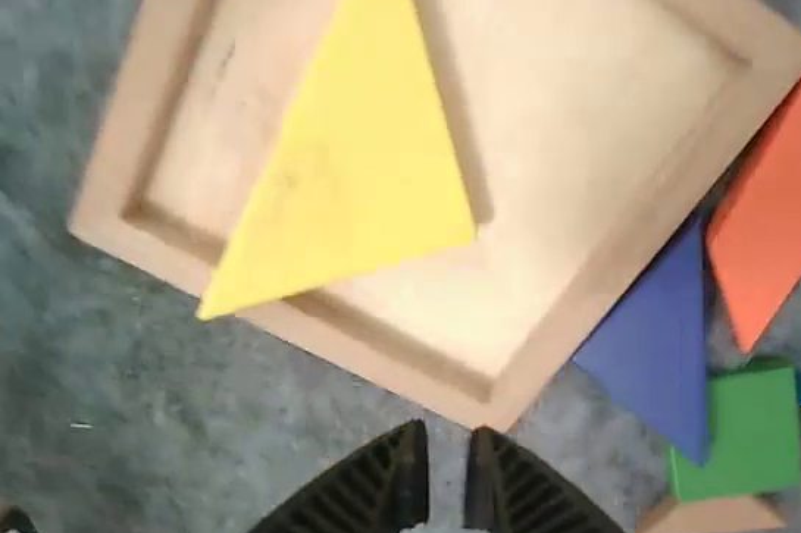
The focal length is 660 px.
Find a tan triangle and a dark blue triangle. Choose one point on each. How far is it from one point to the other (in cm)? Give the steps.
Tan triangle: at (710, 514), depth ~ 19.8 cm
Dark blue triangle: at (665, 341), depth ~ 16.6 cm
Offset in the image plane ~ 5.6 cm
Depth offset = 19.8 - 16.6 = 3.2 cm
Straight-line distance = sqrt(offset in the image plane**2 + depth offset**2) = sqrt(5.6**2 + 3.2**2) = 6.4 cm
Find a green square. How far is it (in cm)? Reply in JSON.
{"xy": [753, 430], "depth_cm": 17.9}
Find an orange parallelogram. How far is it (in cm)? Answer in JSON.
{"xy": [782, 193], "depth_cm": 14.8}
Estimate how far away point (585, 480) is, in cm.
20.4
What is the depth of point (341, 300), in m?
0.171
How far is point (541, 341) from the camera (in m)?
0.170
